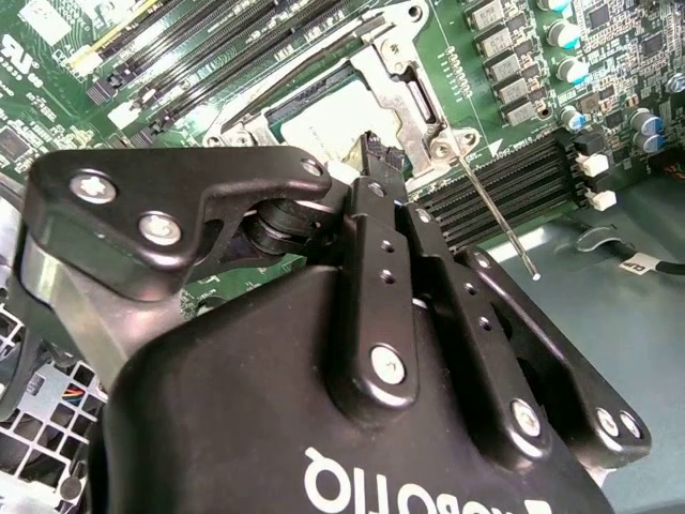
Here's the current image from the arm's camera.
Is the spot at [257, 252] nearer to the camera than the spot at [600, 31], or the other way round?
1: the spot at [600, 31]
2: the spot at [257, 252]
2

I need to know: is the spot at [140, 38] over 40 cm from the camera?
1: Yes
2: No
2

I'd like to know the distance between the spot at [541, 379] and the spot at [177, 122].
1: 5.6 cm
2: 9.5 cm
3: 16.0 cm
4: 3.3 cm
3

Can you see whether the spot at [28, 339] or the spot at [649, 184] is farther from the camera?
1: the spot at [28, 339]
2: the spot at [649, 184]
2

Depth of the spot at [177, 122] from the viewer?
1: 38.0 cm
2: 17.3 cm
2

